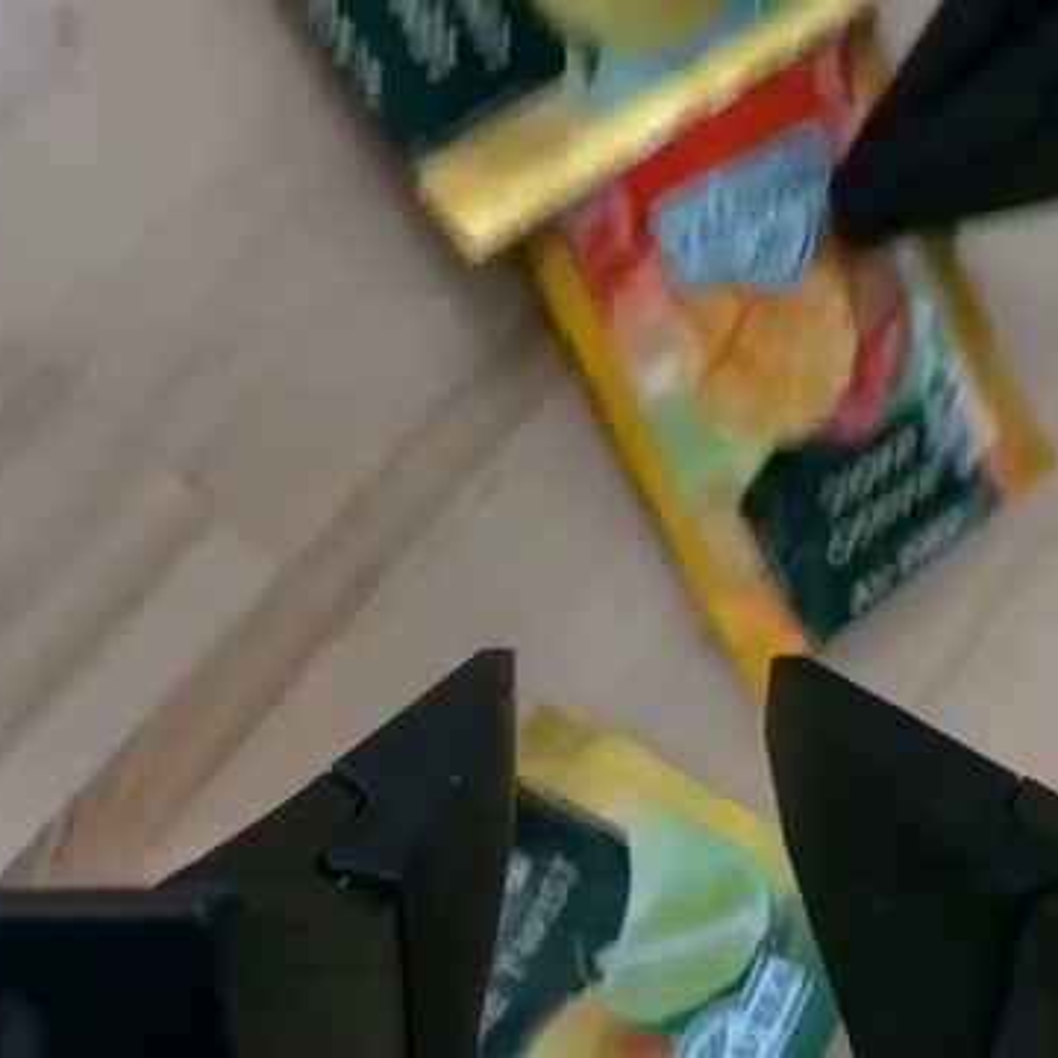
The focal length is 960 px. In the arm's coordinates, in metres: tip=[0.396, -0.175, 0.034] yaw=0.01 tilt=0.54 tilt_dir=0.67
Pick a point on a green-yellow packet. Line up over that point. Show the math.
Green-yellow packet: pixel (656, 944)
Going straight down, the gripper lands at: (573, 671)
Error right in the image: about 0.013 m
Error up in the image: about -0.040 m
Image right, in the arm's axes = (cos(yaw), sin(yaw)) = (cos(0.01), sin(0.01)) = (1.000, 0.010)
Image up, in the arm's axes = (-sin(yaw), cos(yaw)) = (-0.010, 1.000)
Move = error right * image right + error up * image up = 0.013 * (1.000, 0.010) + (-0.040) * (-0.010, 1.000) = (0.013, -0.040) m
New position = tip + move = (0.396, -0.175) + (0.013, -0.040) = (0.409, -0.215) m
Distance to move = sqrt(0.013^2 + (-0.040)^2) = 0.042 m
Lined up before moving (within 0.02 m)? 0.042 >= 0.02, so no
